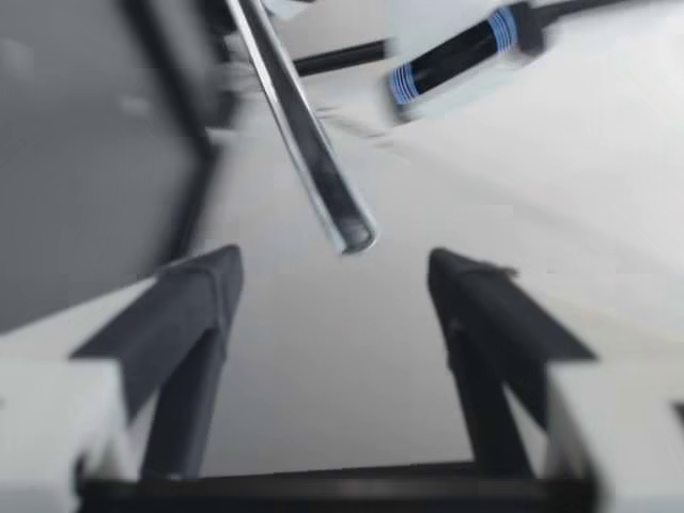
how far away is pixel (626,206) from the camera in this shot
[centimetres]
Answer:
Roughly 72.3 cm from the viewpoint.
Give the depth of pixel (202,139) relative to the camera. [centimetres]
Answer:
88.5 cm.
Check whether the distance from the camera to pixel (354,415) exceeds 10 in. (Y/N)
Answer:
Y
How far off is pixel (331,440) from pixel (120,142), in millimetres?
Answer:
Somewhere around 357 mm.
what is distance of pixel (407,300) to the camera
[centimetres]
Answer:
Roughly 74.2 cm from the viewpoint.
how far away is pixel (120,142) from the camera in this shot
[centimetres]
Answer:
Around 66.8 cm.
